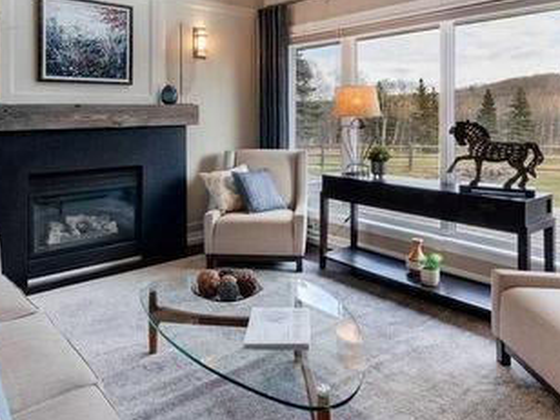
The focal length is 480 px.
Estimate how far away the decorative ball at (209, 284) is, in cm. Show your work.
Endpoints: (208, 269), (208, 299)
Actual size ≈ 14.2 cm
Size in pixels = 299 - 269 = 30 px
Distance from the camera = focal length * actual size / size in pixels = 480 * 14.2 / 30 = 227.2 cm
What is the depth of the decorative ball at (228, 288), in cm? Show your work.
Endpoints: (229, 274), (229, 302)
Actual size ≈ 12.8 cm
Size in pixels = 302 - 274 = 28 px
Distance from the camera = focal length * actual size / size in pixels = 480 * 12.8 / 28 = 219.4 cm
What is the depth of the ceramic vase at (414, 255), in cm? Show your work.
Endpoints: (420, 239), (410, 274)
Actual size ≈ 24.7 cm
Size in pixels = sqrt((420 - 410)^2 + (274 - 239)^2) = 36 px
Distance from the camera = focal length * actual size / size in pixels = 480 * 24.7 / 36 = 329.3 cm
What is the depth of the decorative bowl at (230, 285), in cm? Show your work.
Endpoints: (191, 286), (261, 286)
Actual size ≈ 33.4 cm
Size in pixels = 261 - 191 = 70 px
Distance from the camera = focal length * actual size / size in pixels = 480 * 33.4 / 70 = 229.0 cm
